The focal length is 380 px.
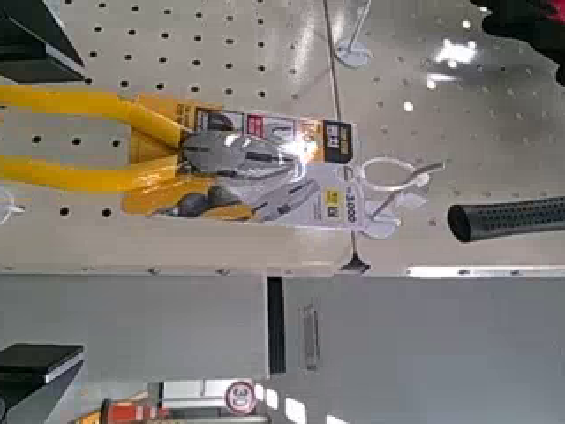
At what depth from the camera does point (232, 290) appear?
0.960 feet

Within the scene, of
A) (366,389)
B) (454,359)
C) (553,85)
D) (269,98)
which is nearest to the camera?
(269,98)

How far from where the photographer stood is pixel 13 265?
0.249 meters

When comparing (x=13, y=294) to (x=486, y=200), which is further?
(x=486, y=200)

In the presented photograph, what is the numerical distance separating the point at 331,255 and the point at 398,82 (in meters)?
0.192

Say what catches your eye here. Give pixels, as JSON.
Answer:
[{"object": "yellow pliers", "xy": [145, 177]}]

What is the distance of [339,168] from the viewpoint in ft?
0.752

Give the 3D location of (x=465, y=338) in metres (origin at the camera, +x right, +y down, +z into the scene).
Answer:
(0.516, 0.359, 1.094)

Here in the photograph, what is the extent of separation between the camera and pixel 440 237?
316mm

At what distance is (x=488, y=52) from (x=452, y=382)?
36.32 inches

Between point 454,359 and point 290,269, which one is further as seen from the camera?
point 454,359

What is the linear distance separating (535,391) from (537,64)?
3.351 feet

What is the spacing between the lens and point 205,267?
0.273 m

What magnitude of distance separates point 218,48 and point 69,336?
267 mm

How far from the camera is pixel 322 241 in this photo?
0.294 m

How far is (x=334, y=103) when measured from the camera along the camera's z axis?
0.347 m

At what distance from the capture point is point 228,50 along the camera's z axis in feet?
1.137

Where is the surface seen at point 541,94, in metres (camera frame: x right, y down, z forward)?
(0.267, -0.122, 0.403)
